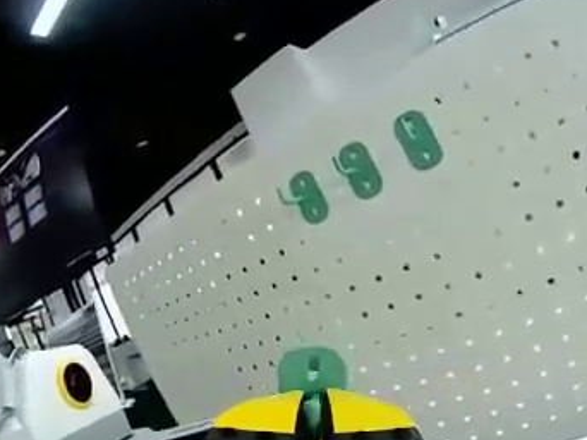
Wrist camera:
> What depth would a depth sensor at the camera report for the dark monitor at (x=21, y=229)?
Approximately 26.9 inches
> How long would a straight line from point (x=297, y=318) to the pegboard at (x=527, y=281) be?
Approximately 8.2 inches
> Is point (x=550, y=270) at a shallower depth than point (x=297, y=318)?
Yes
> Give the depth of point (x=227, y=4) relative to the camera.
Approximately 90.1 inches
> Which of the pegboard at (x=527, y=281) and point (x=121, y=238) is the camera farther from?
Point (x=121, y=238)
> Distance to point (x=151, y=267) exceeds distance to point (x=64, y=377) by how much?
Approximately 11.8 inches
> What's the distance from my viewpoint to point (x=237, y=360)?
Approximately 15.4 inches
